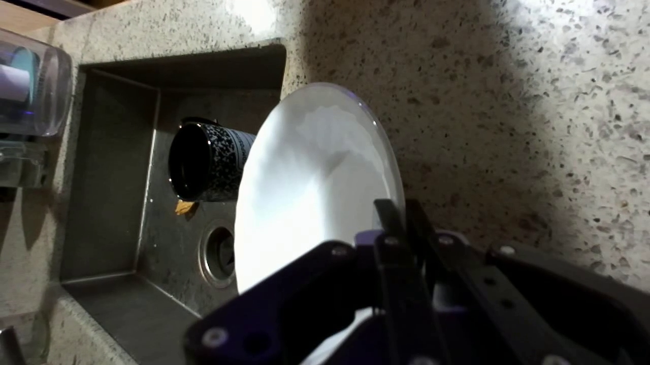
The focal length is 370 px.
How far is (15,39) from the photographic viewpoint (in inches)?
26.58

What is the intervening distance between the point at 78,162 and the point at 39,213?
14.7 centimetres

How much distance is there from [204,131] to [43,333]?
0.545 meters

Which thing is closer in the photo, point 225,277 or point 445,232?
point 445,232

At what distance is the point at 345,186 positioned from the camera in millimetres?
224

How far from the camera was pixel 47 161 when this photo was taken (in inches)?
27.20

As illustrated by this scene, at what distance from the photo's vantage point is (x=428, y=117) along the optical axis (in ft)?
0.769

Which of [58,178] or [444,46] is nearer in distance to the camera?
[444,46]

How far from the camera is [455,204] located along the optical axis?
0.723 feet

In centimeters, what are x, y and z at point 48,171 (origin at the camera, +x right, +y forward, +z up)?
(-51.3, 68.5, 2.1)

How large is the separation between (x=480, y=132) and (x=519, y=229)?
58 millimetres

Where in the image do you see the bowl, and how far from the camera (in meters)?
[304,167], 0.245 meters

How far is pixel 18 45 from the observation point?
26.37 inches

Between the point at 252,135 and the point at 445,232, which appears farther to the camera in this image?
the point at 252,135

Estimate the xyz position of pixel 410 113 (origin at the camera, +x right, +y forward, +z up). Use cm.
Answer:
(5.4, 24.2, 4.5)

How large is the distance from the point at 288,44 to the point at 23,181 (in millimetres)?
673

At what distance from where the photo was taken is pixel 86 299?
0.628 meters

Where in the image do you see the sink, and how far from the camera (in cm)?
[117,203], 72.3 cm

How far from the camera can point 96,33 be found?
586 mm
